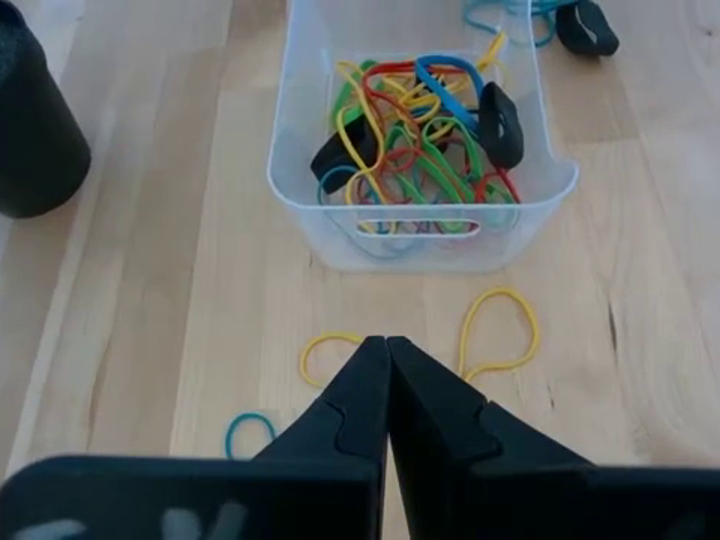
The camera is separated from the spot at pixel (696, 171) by 302 mm.
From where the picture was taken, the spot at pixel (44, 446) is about 258 mm away.
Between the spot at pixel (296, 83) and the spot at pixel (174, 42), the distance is 181 mm.
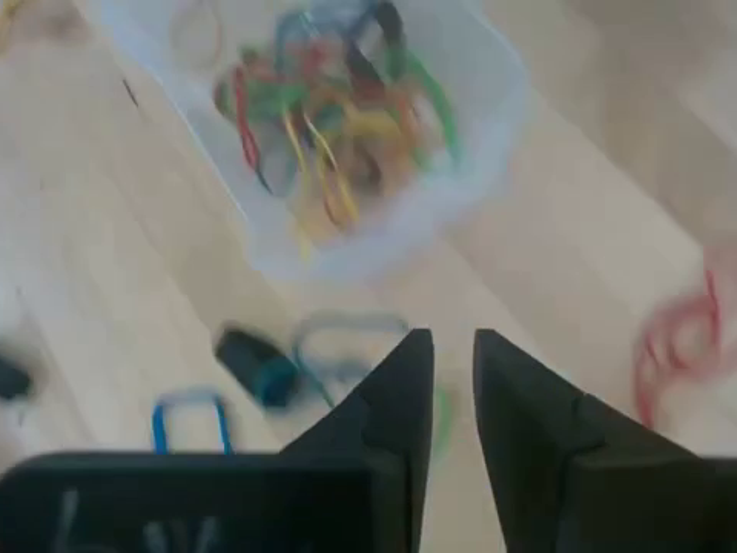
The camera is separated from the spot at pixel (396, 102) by 265 mm.
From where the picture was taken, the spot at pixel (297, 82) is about 298 mm away.
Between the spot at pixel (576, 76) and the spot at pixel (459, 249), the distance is 117 mm.
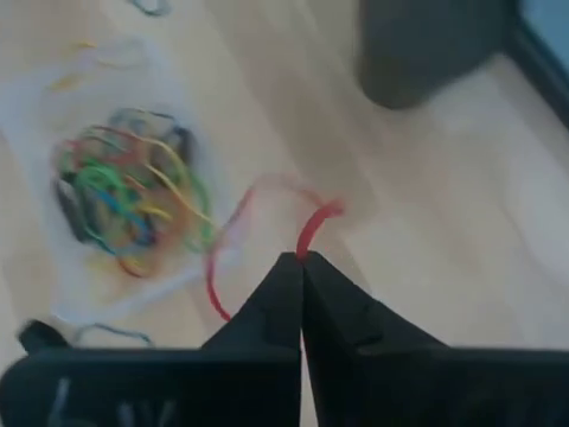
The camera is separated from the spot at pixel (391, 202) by 357 mm.
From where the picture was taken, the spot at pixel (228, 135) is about 365 mm away.
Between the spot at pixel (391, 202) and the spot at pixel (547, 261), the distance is 143 mm.
